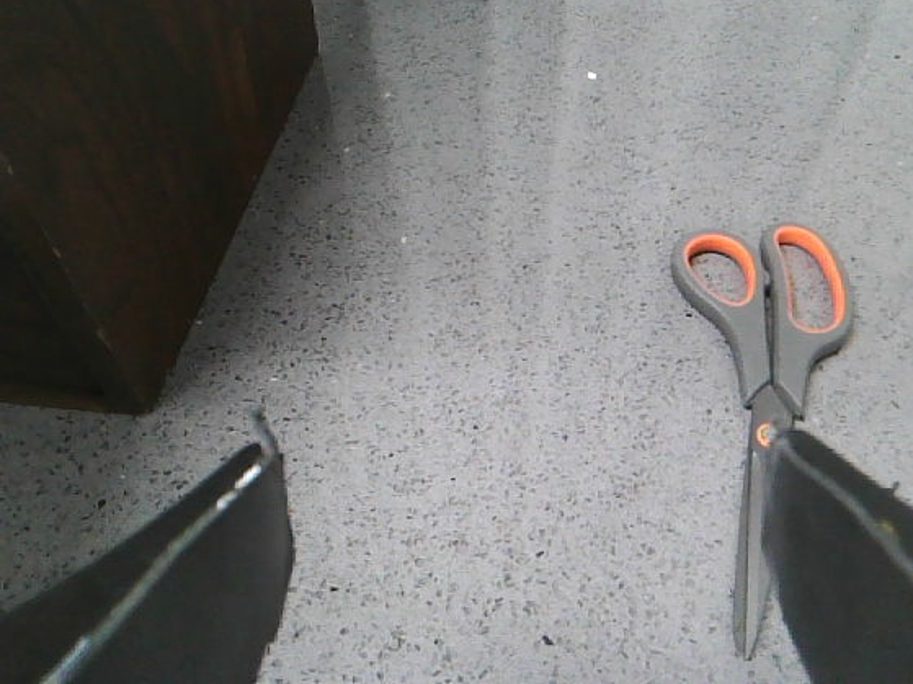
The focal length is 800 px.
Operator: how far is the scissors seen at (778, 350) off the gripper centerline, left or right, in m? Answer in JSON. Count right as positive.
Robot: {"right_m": 0.105}
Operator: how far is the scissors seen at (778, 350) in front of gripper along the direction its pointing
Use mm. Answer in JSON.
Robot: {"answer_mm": 198}
